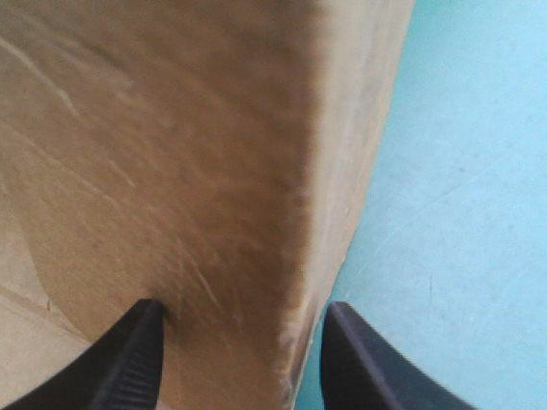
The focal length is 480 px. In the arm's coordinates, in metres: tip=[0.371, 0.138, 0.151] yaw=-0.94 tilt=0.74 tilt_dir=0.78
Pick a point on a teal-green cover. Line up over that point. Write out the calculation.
Teal-green cover: pixel (470, 193)
Spot straight below the gripper: (242, 334)
Offset right in the image ≈ 0.089 m
Offset up in the image ≈ 0.069 m
Image right, in the arm's axes = (cos(yaw), sin(yaw)) = (cos(-0.94), sin(-0.94)) = (0.590, -0.808)
Image up, in the arm's axes = (-sin(yaw), cos(yaw)) = (0.808, 0.590)
Move = offset right * image right + offset up * image up = 0.089 * (0.590, -0.808) + 0.069 * (0.808, 0.590) = (0.108, -0.031) m
New position = tip + move = (0.371, 0.138) + (0.108, -0.031) = (0.479, 0.107) m
Distance to move = sqrt(0.108^2 + (-0.031)^2) = 0.112 m
Lined up already (within 0.02 m)? 0.112 >= 0.02, so no
